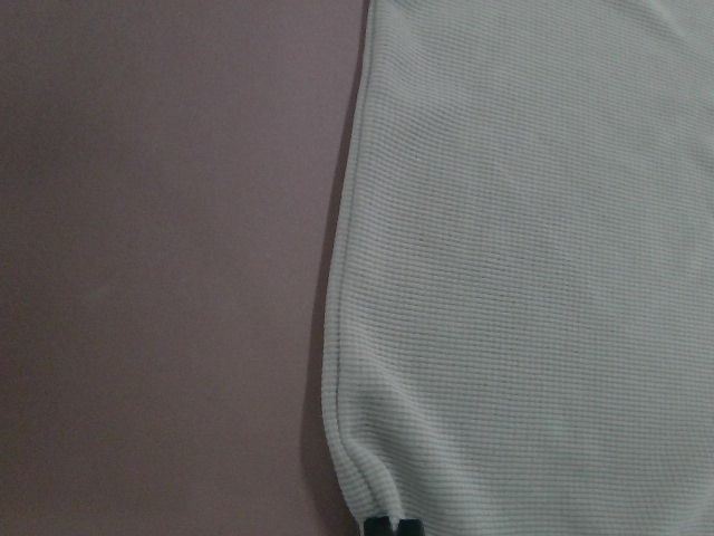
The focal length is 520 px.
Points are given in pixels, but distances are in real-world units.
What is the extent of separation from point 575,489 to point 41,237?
0.638 feet

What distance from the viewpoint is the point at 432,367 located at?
0.179 m

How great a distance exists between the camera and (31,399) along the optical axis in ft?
0.471

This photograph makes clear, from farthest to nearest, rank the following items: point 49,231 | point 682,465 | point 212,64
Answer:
point 682,465
point 212,64
point 49,231

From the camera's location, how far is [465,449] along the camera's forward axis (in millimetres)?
175

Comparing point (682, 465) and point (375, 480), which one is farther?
point (682, 465)

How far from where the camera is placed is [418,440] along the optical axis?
0.166m

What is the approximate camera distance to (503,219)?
197 mm

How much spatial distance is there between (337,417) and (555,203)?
0.391 ft

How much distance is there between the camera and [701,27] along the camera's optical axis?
0.246m

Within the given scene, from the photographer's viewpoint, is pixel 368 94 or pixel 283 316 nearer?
pixel 283 316

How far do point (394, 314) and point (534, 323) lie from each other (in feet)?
0.183

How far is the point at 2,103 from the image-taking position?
0.507ft

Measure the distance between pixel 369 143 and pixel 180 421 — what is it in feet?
0.365

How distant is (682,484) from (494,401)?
0.084m

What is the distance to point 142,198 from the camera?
16.1 centimetres

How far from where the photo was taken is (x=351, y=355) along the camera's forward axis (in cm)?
16.8

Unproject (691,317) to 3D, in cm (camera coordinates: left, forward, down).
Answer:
(-13.9, 21.6, 1.9)

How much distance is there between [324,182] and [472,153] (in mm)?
61

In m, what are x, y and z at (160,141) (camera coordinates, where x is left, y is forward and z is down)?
(0.063, 0.165, -0.041)

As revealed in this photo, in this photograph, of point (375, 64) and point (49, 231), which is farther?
point (375, 64)

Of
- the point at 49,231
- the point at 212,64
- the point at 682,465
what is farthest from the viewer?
the point at 682,465

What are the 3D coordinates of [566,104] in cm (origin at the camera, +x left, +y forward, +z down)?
(-8.7, 21.6, -6.9)
